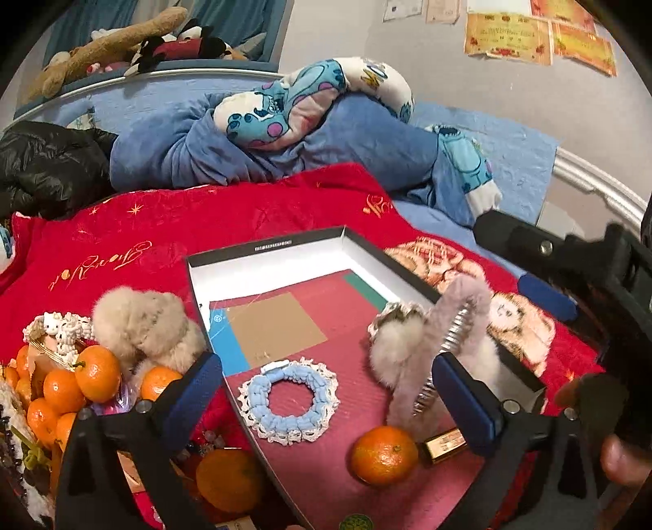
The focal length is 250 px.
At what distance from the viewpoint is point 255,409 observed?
0.453 feet

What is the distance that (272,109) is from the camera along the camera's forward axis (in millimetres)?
546

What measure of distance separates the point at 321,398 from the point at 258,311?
111mm

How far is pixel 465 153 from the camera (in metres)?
0.537

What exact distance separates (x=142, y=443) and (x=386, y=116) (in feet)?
2.281

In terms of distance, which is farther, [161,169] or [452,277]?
[161,169]

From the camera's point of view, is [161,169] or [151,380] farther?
[161,169]

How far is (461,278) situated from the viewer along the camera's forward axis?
0.155 meters

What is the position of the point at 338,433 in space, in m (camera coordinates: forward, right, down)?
(0.143, 0.008, 0.103)

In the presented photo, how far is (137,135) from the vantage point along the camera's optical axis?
41.0 cm

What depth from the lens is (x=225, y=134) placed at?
1.627 ft

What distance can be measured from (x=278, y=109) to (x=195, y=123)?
22.7 cm

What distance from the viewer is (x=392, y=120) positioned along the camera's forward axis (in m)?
0.524

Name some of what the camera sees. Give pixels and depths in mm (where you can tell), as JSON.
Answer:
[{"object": "gold tube", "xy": [444, 444], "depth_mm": 129}, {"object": "cartoon pillow", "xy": [285, 106], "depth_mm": 526}, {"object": "beige furry clip", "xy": [143, 322], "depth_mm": 137}, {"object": "tangerine", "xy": [384, 455], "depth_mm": 109}, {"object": "black jacket", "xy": [45, 163]}, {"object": "black-rimmed box", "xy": [269, 246], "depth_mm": 285}]

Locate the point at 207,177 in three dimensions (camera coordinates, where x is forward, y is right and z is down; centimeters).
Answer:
(51.0, -28.5, -24.5)

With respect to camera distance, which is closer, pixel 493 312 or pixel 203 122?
pixel 493 312

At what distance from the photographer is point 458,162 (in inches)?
21.47

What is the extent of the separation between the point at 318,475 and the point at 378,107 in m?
0.717
